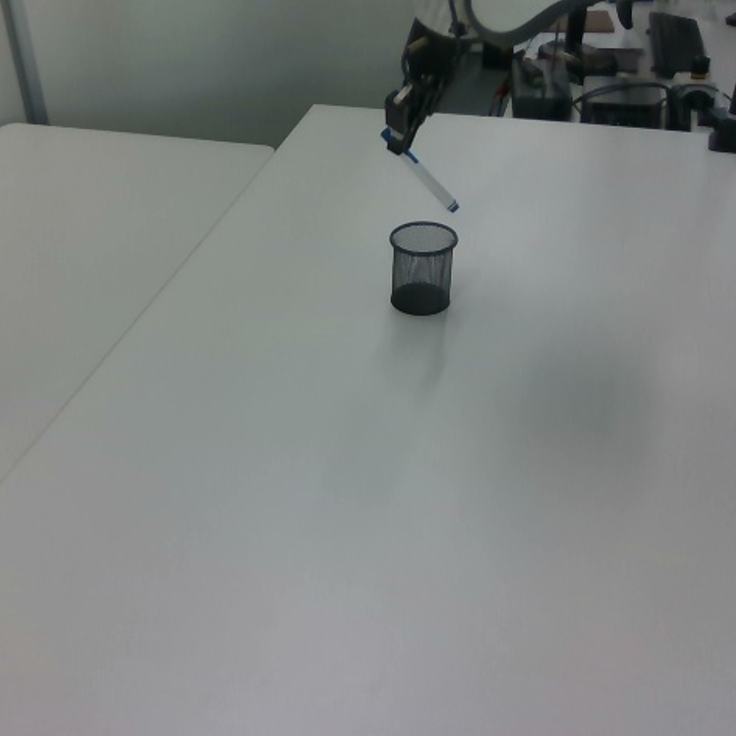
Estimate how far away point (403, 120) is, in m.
1.19
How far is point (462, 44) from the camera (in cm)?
112.9
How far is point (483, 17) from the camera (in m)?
0.97
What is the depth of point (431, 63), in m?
1.14
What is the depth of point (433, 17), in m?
1.10
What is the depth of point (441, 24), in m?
1.09
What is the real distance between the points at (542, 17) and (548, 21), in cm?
0.7
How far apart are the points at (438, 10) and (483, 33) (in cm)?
11.8
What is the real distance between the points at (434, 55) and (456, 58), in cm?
2.8
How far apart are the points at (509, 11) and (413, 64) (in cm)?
20.8
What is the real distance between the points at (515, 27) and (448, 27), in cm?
14.7
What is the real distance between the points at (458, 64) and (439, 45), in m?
0.04
